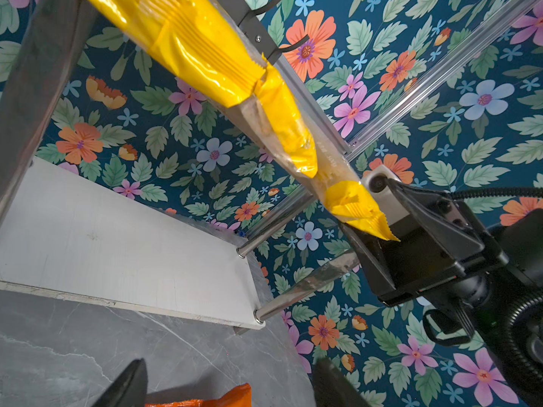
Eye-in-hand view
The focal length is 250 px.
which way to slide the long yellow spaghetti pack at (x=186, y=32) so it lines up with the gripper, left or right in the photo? right
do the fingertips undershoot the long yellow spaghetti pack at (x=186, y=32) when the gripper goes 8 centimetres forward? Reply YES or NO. NO
